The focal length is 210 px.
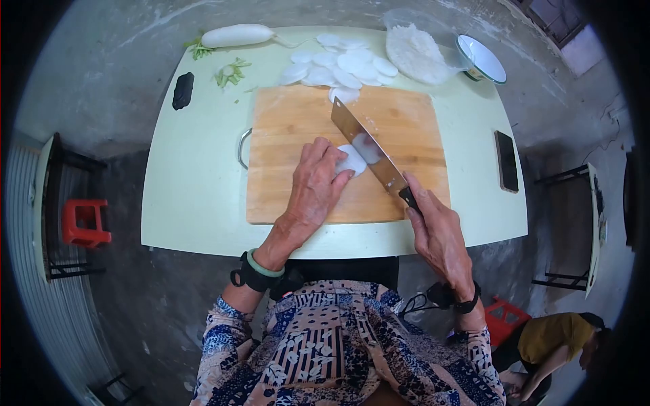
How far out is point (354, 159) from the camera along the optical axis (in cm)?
35.3

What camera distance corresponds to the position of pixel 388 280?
544 mm

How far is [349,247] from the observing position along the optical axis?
1.156 ft

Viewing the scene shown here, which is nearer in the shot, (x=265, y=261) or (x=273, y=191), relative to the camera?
(x=265, y=261)

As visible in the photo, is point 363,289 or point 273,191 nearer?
point 273,191

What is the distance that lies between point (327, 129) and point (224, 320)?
379mm

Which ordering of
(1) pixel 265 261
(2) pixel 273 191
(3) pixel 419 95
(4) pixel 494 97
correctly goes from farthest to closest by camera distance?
(4) pixel 494 97
(3) pixel 419 95
(2) pixel 273 191
(1) pixel 265 261

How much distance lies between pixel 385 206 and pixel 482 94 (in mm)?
515

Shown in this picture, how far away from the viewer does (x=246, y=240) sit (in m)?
0.350

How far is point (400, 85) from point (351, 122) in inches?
7.21

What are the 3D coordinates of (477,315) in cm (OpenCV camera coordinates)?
(28.2, 21.3, 25.8)

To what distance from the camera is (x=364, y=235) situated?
0.359m

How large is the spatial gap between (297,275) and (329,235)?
0.089m

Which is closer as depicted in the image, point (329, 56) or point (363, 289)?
point (329, 56)

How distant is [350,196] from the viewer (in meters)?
0.353

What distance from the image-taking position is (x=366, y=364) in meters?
0.164

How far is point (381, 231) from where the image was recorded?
0.361 m

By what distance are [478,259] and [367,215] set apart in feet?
4.387

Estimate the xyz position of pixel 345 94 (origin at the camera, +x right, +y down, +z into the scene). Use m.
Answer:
(0.043, -0.203, 0.367)

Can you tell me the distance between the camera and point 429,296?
12.22 inches

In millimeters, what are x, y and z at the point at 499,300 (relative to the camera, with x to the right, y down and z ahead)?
(1561, 900, 1167)

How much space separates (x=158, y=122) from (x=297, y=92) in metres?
0.358

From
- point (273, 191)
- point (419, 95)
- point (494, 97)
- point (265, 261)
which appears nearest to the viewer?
point (265, 261)
